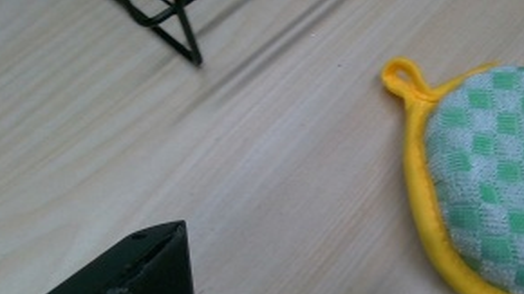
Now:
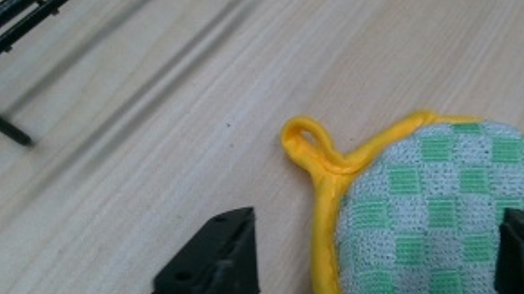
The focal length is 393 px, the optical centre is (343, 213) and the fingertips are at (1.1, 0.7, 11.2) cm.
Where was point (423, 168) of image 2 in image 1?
[494, 92]
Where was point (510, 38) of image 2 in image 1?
out of view
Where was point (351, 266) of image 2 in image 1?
[438, 152]
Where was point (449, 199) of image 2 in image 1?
[512, 115]
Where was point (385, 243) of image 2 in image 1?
[465, 135]
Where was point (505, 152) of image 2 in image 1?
out of view
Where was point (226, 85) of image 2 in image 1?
[338, 38]
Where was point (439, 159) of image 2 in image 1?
[507, 87]
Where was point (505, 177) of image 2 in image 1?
out of view
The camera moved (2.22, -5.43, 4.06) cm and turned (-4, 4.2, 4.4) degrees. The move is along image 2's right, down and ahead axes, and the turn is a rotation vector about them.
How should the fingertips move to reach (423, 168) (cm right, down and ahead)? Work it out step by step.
In image 1: (494, 92)
Lens distortion: small
With the camera's turn undone = (494, 92) rotated by (4, -4.2, -4.4) degrees = (454, 54)
Shift in y = 54 - 168 = -114 px
Pixels from centre = 54 - 213 = -159 px
Depth = (focal length · move down - pixels from centre · move ahead) / shift = (393 · (-5.43) - (-159) · 4.06) / (-114) = (-2133.99 - (-645.54)) / (-114) = -1488.45 / (-114) = 13.1 cm
Right of the camera = (x - centre x) · depth / focal length = (423 - 343) · 13.1 / 393 = 2.7 cm
Down from the camera = (y - centre y) · depth / focal length = (168 - 213) · 13.1 / 393 = -1.5 cm
Offset = (right, down, depth) - fingertips = (2.7, -1.5, 13.1) - (1.1, 0.7, 11.2) = (1.6, -2.2, 1.9) cm
Is that point where the fingertips would close? no
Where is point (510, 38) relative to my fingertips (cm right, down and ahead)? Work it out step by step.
In image 1: out of view, so can't triangulate
Depth ≈ 18.5 cm
Right of the camera ≈ 8.0 cm
Down from the camera ≈ -8.4 cm
Offset = (right, down, depth) - fingertips = (8.0, -8.4, 18.5) - (1.1, 0.7, 11.2) = (6.9, -9.1, 7.3) cm
Is that point where the fingertips would close? no
